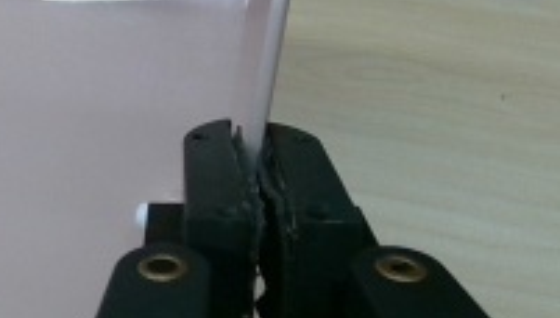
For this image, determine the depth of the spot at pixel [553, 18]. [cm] 31.6 cm.
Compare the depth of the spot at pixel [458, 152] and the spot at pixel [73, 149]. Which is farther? The spot at pixel [458, 152].
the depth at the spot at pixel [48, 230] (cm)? 17.3 cm.
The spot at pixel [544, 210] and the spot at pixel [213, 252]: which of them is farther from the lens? The spot at pixel [544, 210].
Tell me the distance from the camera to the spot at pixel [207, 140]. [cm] 10.3 cm.
